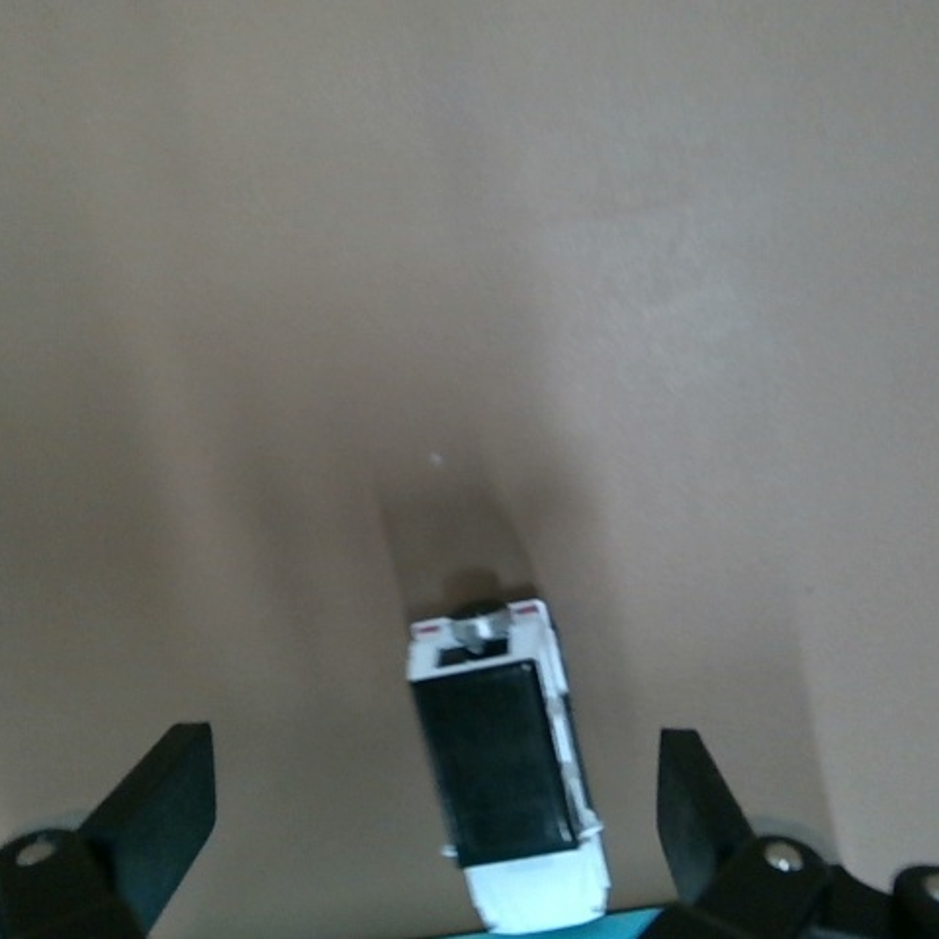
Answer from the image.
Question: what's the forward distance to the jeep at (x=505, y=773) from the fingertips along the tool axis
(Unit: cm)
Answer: 7.5 cm

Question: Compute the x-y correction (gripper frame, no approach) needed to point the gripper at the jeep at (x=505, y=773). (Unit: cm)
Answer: right: 1.5 cm, down: 4.7 cm

